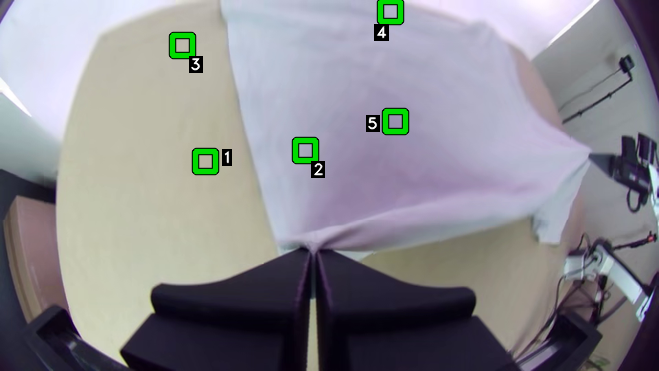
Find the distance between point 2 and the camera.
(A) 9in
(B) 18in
A
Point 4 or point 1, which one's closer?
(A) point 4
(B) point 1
B
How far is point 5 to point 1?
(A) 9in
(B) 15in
A
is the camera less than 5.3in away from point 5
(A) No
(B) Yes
A
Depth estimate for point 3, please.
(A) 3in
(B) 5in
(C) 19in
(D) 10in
D
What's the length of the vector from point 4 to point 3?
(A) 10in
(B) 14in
B
